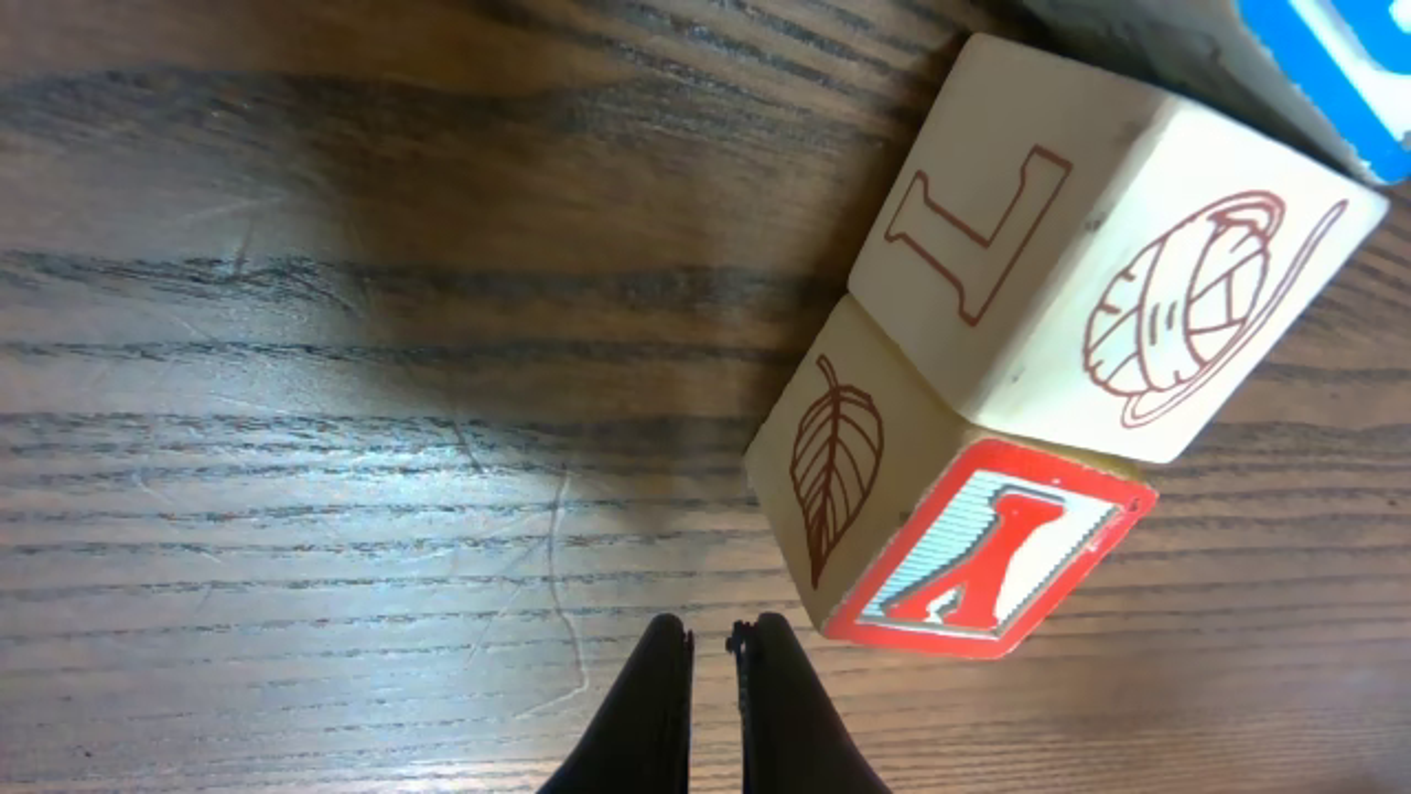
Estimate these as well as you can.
- check: width of the whitish block at (x=1110, y=241) < 5 cm? Yes or no?
- yes
- Give me the depth of the whitish block at (x=1110, y=241).
- 5.7 cm
